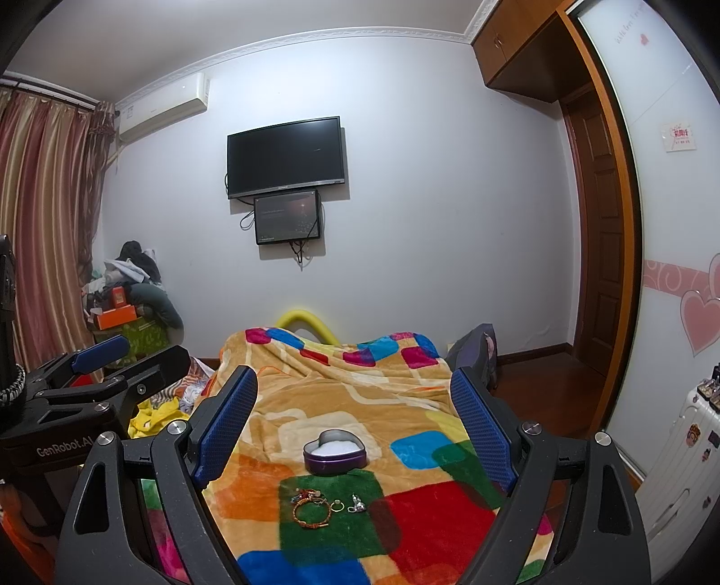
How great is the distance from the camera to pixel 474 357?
1476 millimetres

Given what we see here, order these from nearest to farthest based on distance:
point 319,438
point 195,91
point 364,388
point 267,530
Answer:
point 267,530, point 319,438, point 364,388, point 195,91

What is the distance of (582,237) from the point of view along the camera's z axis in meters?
1.499

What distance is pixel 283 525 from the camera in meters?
0.260

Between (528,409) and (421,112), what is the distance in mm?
1938

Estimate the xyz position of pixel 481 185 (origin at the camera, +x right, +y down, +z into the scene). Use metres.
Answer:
(0.845, -0.731, 1.558)

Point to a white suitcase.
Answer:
(688, 446)

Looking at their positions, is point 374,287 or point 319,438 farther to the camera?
point 374,287

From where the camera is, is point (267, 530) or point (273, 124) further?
point (273, 124)

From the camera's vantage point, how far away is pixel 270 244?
5.250 ft

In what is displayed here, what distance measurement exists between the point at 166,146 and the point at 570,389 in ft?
10.846

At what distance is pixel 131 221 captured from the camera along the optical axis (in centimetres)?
161.0

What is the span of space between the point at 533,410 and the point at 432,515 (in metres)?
1.408

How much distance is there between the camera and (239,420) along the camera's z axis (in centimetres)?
10.1

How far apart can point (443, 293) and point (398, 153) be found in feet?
3.017

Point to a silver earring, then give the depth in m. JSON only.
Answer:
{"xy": [356, 503], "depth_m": 0.307}

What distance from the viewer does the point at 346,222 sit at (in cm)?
162.5

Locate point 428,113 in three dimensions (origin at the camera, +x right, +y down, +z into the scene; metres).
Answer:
(0.505, -1.197, 1.469)

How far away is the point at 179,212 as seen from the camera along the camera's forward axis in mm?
1607

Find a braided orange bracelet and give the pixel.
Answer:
(311,512)
